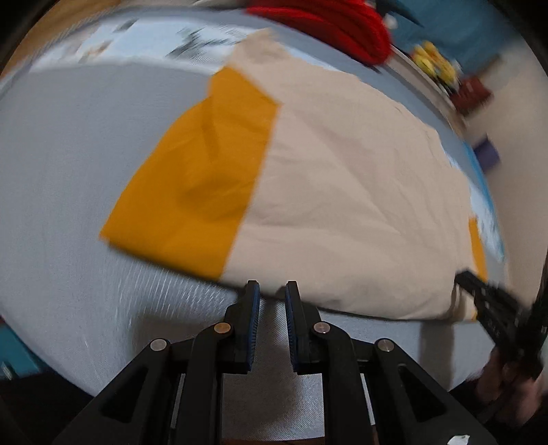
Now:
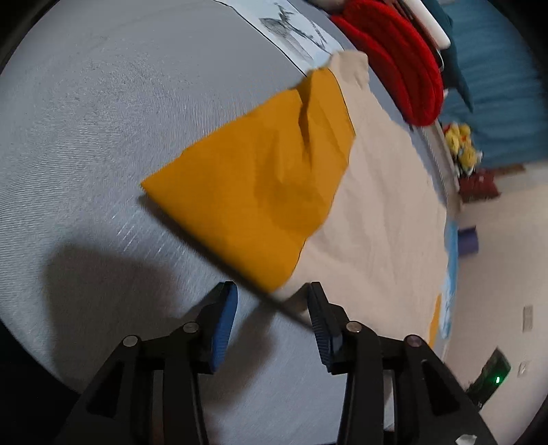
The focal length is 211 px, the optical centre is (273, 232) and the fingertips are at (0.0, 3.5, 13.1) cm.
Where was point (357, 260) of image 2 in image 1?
[318, 219]
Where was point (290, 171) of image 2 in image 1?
[199, 173]
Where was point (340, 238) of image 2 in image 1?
[284, 205]
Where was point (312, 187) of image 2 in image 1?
[226, 176]
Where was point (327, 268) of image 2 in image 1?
[277, 240]
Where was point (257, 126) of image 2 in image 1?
[164, 152]
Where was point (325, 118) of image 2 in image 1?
[230, 109]
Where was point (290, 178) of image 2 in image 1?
[201, 179]
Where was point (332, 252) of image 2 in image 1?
[277, 222]
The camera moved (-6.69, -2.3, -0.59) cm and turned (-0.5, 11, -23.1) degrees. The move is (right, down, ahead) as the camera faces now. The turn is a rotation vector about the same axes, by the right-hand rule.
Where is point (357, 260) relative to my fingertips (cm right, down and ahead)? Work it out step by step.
Match in image 1: (318, 219)
Lens distortion: small
Corrected for the turn = (318, 219) rotated by (0.5, -11, 23.1) degrees = (280, 228)
Disparity in x = 280 − 357 = -77 px
Pixels from centre = 280 − 273 = 7 px
Depth = (focal length × move right − pixels from centre × move ahead) / disparity = (211 × (-6.69) − 7 × (-0.59)) / (-77) = (-1411.59 − (-4.13)) / (-77) = -1407.46 / (-77) = 18.3 cm
Right of the camera ≈ 7.7 cm
Down from the camera ≈ 2.6 cm
Offset = (right, down, depth) − fingertips = (7.7, 2.6, 18.3) − (0.0, 3.5, 13.1) = (7.7, -0.9, 5.2) cm
Between the fingers? no
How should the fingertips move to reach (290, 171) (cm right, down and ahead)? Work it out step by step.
Match in image 1: (199, 173)
Lens distortion: small
Corrected for the turn = (199, 173) rotated by (0.5, -11, 23.1) degrees = (184, 132)
Disparity in x = 184 − 290 = -106 px
Pixels from centre = 184 − 273 = -89 px
Depth = (focal length × move right − pixels from centre × move ahead) / disparity = (211 × (-6.69) − (-89) × (-0.59)) / (-106) = (-1411.59 − 52.51) / (-106) = -1464.1 / (-106) = 13.8 cm
Right of the camera = (x − centre x) × depth / focal length = (290 − 273) × 13.8 / 211 = 1.1 cm
Down from the camera = (y − centre y) × depth / focal length = (171 − 232) × 13.8 / 211 = -4.0 cm
Offset = (right, down, depth) − fingertips = (1.1, -4.0, 13.8) − (0.0, 3.5, 13.1) = (1.1, -7.5, 0.7) cm
Between the fingers? no
